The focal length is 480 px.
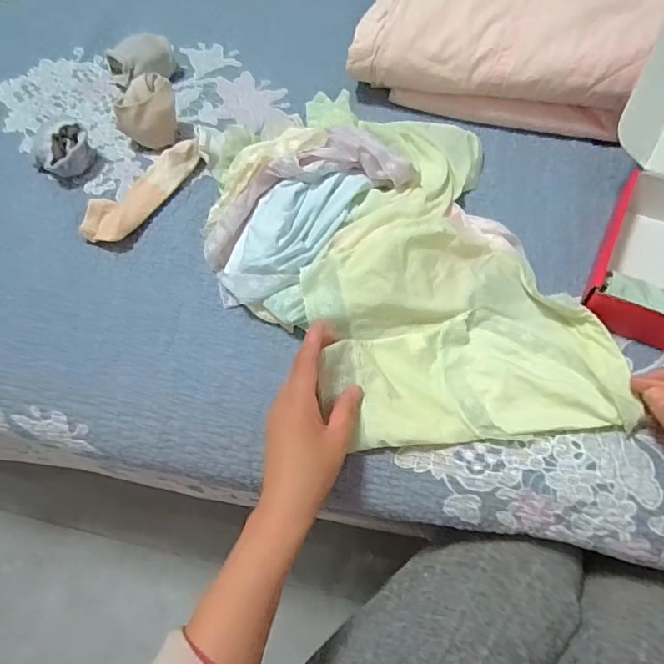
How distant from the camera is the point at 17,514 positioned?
756 millimetres

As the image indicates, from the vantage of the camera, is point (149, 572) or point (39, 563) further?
point (149, 572)

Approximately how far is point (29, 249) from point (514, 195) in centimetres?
49.7

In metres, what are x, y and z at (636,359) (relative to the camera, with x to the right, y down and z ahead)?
(0.265, 0.024, 0.417)

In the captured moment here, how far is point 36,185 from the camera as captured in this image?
0.51 metres

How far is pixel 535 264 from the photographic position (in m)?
0.47

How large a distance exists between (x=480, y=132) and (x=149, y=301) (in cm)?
40.2

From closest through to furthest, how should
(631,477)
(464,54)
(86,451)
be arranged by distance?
(631,477), (86,451), (464,54)

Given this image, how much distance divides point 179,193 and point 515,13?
389mm

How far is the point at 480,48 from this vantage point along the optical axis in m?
0.49

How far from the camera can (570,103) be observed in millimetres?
502

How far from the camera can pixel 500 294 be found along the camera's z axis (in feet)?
1.41

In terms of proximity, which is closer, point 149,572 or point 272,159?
point 272,159

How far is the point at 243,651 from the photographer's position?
315mm

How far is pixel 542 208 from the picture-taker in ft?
1.60

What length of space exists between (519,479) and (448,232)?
21.5 centimetres

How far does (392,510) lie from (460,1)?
19.64 inches

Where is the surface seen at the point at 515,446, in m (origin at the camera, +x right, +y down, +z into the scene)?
(0.150, 0.094, 0.390)

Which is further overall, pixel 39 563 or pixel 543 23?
pixel 39 563

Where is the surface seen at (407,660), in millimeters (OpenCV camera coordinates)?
(60, 261, 379)

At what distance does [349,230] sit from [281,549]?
26.9 cm

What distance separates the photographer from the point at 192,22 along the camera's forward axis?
0.63 meters

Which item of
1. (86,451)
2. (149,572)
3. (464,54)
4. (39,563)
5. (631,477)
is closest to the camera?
(631,477)
